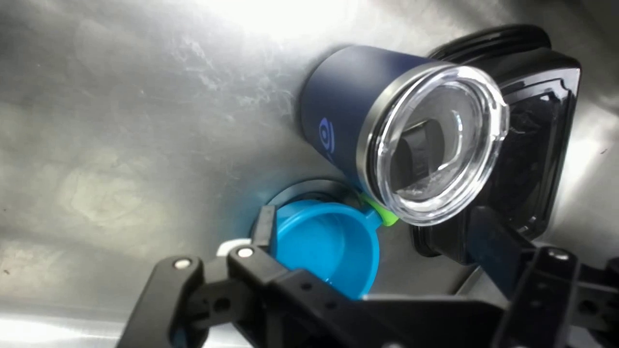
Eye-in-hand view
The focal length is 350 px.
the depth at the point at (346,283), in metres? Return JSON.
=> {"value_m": 0.330}
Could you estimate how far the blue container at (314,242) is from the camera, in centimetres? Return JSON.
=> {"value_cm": 32.0}
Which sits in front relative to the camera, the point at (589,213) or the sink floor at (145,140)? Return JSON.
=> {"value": "sink floor at (145,140)"}
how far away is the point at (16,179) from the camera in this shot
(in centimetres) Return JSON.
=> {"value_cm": 21.0}
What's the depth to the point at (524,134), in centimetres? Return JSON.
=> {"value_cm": 28.6}
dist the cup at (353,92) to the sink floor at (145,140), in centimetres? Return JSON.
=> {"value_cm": 13.6}
